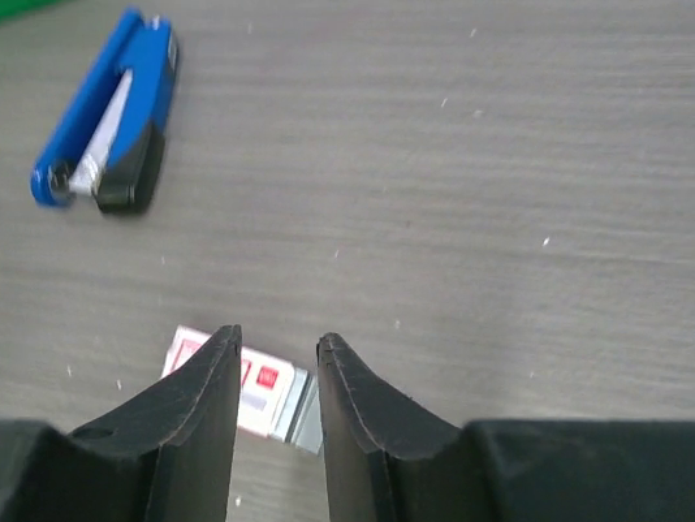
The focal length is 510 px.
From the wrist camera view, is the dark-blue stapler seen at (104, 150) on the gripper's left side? Yes
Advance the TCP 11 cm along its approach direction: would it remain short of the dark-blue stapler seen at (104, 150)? Yes
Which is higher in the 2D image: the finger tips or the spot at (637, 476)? The finger tips
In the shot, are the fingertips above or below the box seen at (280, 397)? Above
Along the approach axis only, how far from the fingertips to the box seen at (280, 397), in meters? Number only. 0.038
